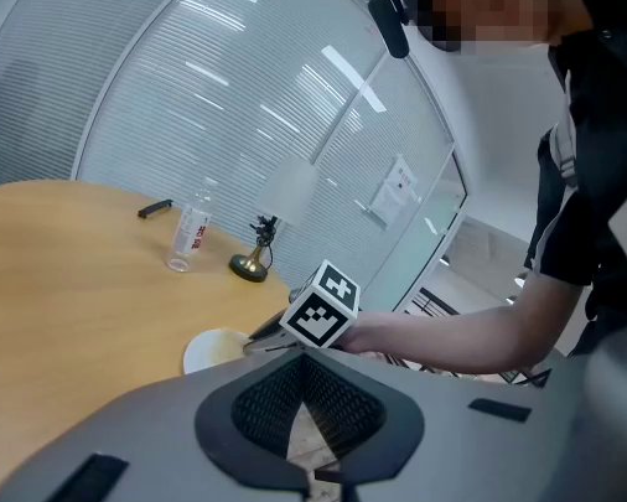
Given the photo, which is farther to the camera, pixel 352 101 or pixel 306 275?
pixel 306 275

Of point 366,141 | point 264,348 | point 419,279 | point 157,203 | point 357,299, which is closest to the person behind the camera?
point 357,299

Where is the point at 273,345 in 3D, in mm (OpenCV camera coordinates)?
(-58, 140, 254)

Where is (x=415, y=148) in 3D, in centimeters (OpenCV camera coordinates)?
(82.1, -81.8, 129.5)

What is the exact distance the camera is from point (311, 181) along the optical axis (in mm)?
495

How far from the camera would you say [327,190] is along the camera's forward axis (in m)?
1.115

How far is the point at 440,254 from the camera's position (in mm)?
2175

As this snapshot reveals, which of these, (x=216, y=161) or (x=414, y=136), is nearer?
(x=216, y=161)

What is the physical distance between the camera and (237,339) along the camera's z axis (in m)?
0.310

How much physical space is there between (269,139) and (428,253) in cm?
213.6

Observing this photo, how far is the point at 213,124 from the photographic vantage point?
692mm

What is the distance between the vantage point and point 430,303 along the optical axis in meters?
3.219

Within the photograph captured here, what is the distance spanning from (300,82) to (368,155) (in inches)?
24.02

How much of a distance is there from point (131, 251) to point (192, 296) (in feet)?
0.647

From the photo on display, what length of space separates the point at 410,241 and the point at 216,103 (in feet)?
6.224

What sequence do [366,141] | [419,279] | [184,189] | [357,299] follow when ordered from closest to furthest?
[357,299] → [184,189] → [366,141] → [419,279]

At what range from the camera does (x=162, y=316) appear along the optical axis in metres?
0.255

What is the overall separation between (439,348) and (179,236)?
0.512 m

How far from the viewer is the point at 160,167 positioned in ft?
2.137

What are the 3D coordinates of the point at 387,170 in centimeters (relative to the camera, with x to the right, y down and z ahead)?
(53.9, -58.5, 126.2)

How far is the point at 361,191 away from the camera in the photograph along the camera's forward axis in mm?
1236

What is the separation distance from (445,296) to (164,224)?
15.476 ft

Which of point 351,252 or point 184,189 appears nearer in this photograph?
point 184,189
